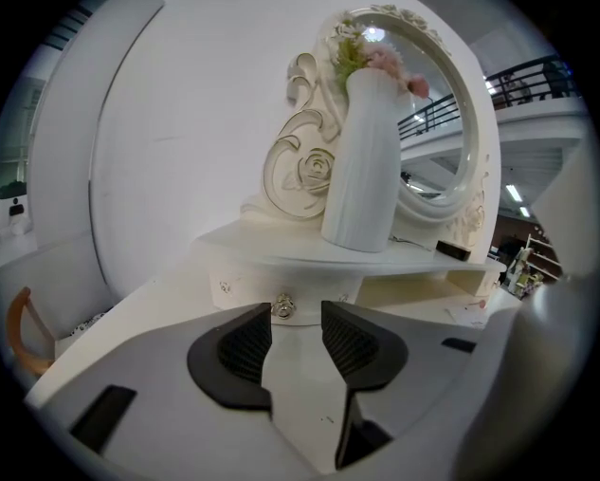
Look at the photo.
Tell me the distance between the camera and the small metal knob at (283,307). 132 mm
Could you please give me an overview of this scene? A gripper with black ridged pads is reaching toward a white, ornately carved dressing table with an oval mirror. A tall white vase holding pink and pale flowers stands on its shelf, above a drawer front with a decorative knob. A white wall is on the left, and an upper level with dark railings is visible on the right.
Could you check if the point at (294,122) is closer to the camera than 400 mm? yes
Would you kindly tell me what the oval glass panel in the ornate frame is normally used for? Looking at one's reflection.
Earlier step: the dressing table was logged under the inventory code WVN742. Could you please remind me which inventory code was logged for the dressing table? The dressing table was logged under the inventory code WVN742.
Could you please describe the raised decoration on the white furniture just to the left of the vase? It has carved scrolls and a rose, with darker lines tracing the edges.
